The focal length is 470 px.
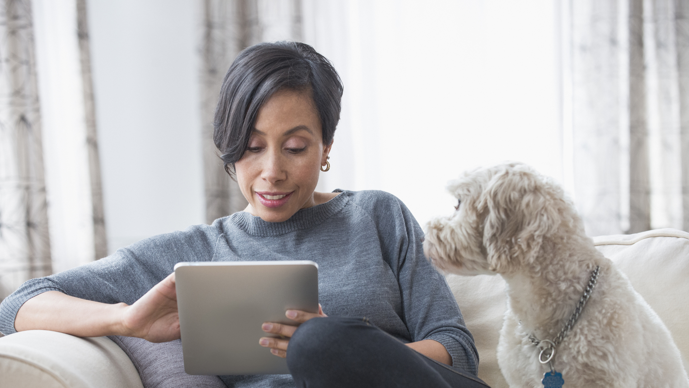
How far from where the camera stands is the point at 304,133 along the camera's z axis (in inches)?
45.6

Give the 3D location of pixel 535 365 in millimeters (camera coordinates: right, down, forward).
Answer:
(367, 330, 896)

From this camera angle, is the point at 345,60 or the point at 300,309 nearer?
the point at 300,309

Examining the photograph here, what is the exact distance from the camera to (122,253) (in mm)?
1164

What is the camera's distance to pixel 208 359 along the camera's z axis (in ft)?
2.99

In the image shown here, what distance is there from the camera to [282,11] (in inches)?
105

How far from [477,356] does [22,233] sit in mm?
2596

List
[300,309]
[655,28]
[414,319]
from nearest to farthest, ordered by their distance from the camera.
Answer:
1. [300,309]
2. [414,319]
3. [655,28]

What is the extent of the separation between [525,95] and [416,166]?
0.76 metres

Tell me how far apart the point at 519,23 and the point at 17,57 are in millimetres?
2840

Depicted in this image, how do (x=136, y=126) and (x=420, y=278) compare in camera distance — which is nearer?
(x=420, y=278)

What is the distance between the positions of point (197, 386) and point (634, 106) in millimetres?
2747

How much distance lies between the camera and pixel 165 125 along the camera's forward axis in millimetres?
2779

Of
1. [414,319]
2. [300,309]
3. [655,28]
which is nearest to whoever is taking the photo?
[300,309]

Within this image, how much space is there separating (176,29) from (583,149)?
98.2 inches

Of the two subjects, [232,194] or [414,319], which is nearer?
[414,319]

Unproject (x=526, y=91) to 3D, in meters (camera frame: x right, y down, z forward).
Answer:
(1.07, -0.60, 2.73)

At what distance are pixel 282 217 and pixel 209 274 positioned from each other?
1.27 ft

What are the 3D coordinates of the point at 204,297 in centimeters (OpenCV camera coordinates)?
(-26, 19, 86)

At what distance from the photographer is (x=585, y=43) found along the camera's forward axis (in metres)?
2.68

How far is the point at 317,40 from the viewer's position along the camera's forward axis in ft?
9.04

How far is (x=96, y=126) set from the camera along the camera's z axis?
2.71 m

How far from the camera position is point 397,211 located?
1250 millimetres
